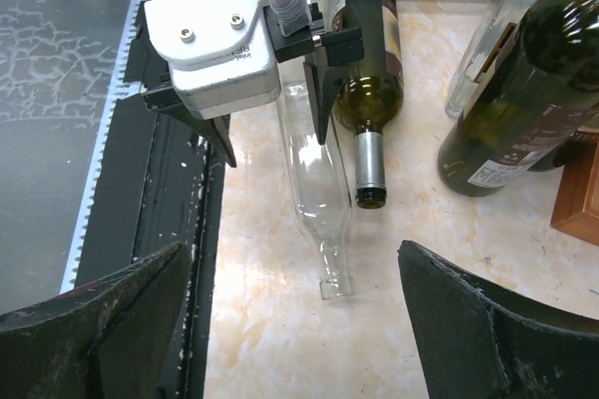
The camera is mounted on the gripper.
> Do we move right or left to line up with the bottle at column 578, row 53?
right
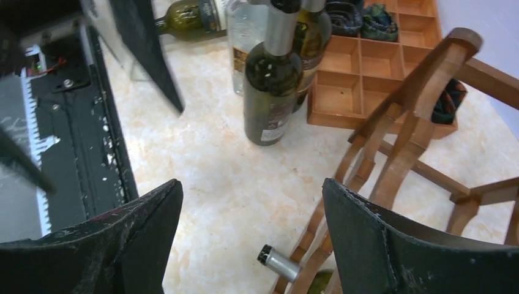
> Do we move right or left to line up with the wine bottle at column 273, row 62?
right
